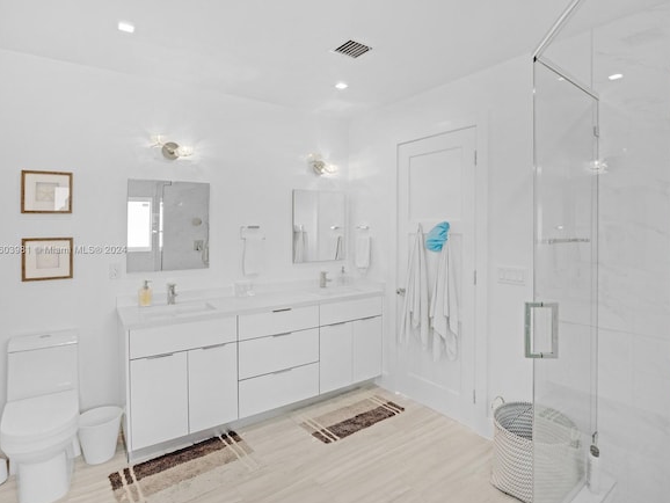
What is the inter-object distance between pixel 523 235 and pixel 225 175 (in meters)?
2.30

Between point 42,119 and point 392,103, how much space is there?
255cm

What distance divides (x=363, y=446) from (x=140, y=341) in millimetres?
1548

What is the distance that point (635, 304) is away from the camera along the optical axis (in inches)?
58.7

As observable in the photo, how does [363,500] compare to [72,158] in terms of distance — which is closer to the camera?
[363,500]

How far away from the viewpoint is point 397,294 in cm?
344

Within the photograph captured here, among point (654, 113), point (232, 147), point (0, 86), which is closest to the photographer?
point (654, 113)

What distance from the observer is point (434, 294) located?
3.00m

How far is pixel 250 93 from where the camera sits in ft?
10.5

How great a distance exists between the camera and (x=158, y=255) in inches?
116

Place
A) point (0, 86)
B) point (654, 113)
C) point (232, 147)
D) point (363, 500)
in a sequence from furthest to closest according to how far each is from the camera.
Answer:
1. point (232, 147)
2. point (0, 86)
3. point (363, 500)
4. point (654, 113)

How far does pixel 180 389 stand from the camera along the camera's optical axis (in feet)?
8.38

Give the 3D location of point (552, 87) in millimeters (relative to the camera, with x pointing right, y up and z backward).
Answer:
(998, 753, -1773)

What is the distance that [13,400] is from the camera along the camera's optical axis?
7.77 ft

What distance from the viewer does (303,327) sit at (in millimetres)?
3077

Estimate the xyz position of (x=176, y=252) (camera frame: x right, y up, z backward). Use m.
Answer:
(-1.19, 0.00, -3.03)

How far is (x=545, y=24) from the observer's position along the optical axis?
2.11 meters

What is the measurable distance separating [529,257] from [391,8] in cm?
165

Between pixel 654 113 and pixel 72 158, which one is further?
pixel 72 158

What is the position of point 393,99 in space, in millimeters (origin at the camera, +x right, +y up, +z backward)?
(498, 1292, -3322)

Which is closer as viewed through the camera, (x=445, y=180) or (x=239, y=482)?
(x=239, y=482)

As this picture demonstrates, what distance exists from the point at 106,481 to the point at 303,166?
2704 millimetres

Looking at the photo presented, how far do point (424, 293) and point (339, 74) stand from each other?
1.76 m
